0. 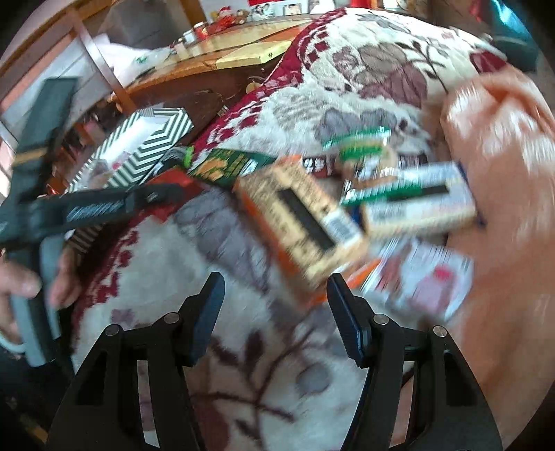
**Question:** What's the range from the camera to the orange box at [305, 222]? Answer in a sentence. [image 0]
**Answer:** That's 14.3 cm.

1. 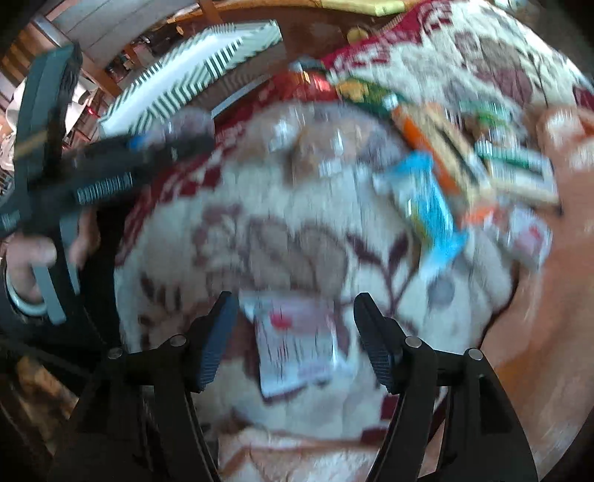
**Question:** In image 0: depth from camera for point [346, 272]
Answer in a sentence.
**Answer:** It's roughly 12.5 cm from the lens.

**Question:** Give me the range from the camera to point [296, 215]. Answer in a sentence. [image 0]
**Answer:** I'd estimate 14.6 cm.

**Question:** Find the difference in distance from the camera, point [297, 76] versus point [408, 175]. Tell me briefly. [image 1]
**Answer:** 2.7 cm.

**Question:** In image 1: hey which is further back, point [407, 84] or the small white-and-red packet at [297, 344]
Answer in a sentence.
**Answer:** Point [407, 84] is the more distant one.

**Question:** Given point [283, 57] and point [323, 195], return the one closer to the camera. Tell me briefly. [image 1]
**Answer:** Point [323, 195].

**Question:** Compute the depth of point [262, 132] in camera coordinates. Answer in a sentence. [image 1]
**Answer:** The depth is 15.7 cm.

